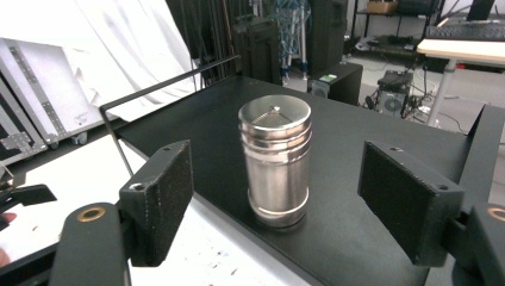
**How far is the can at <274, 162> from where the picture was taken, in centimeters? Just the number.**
14.3

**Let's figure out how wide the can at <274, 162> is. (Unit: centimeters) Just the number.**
3.6

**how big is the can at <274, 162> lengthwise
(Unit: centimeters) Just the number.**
8.6

